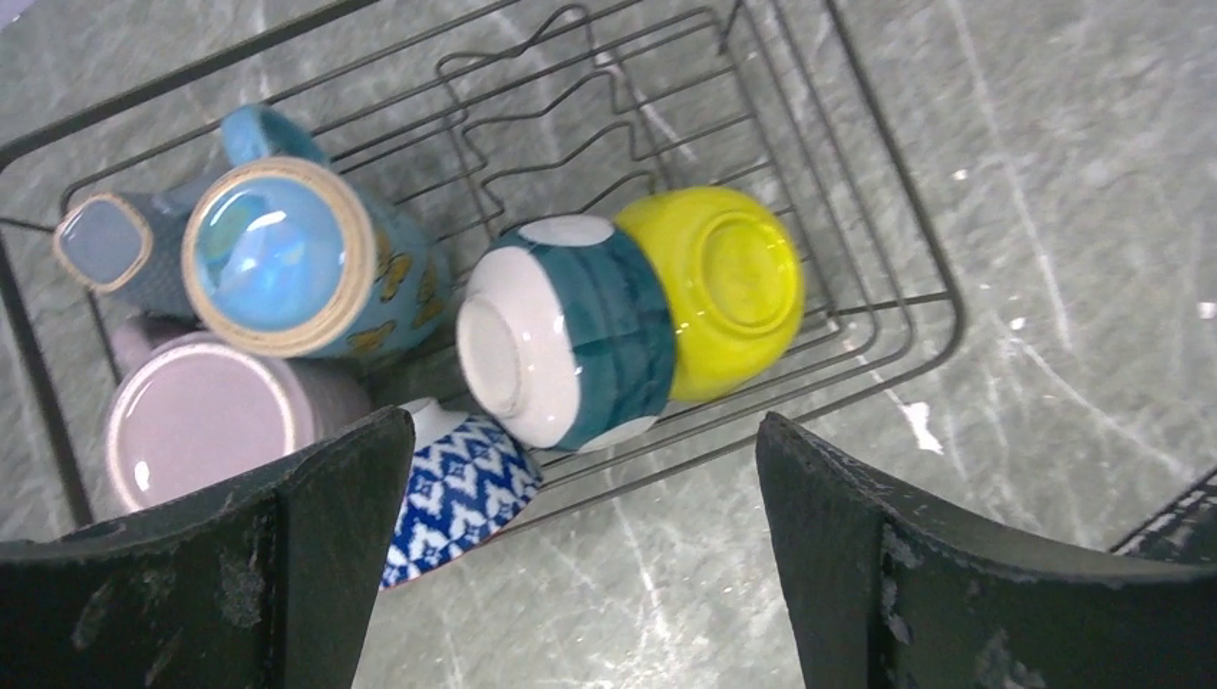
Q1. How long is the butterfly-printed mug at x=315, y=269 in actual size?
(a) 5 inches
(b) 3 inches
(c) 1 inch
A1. a

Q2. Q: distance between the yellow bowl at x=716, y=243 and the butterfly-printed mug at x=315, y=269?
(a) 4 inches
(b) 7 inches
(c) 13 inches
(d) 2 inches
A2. b

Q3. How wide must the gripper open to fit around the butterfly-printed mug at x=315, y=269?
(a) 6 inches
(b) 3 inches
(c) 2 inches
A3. b

